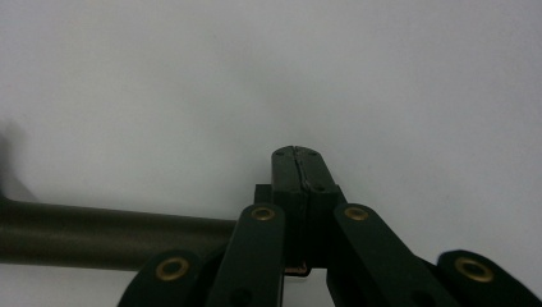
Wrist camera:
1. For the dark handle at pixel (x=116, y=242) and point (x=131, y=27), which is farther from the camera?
point (x=131, y=27)
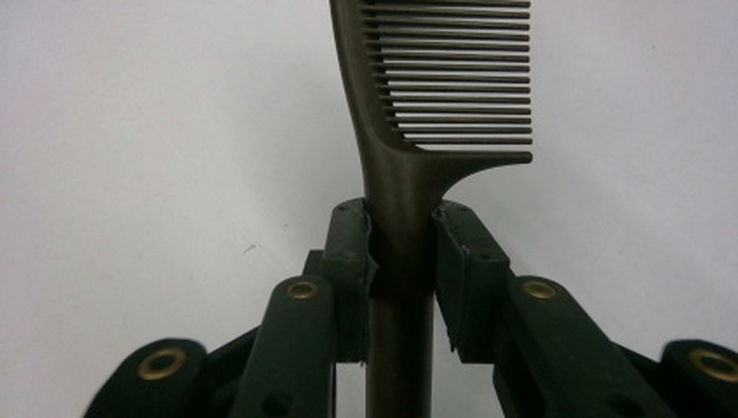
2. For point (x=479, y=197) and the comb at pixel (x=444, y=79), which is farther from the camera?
point (x=479, y=197)
